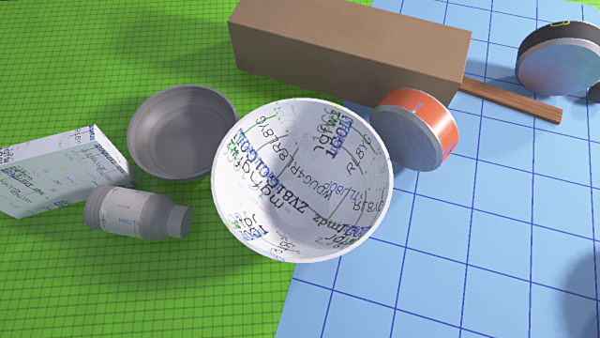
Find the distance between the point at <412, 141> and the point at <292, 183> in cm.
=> 13cm
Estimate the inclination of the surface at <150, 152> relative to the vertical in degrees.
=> 50°
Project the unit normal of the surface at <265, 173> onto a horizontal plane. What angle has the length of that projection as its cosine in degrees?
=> 45°
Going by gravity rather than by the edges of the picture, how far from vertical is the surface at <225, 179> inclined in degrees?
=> 24°
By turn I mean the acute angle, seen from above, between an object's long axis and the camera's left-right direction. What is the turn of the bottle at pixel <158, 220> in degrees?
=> 11°
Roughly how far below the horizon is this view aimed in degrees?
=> 64°
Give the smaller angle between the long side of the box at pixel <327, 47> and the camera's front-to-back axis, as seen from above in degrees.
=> 70°
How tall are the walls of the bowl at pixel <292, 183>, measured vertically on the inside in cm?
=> 7cm
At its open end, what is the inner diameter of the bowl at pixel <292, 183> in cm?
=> 15cm
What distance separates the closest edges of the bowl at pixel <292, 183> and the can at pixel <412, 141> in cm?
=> 2cm
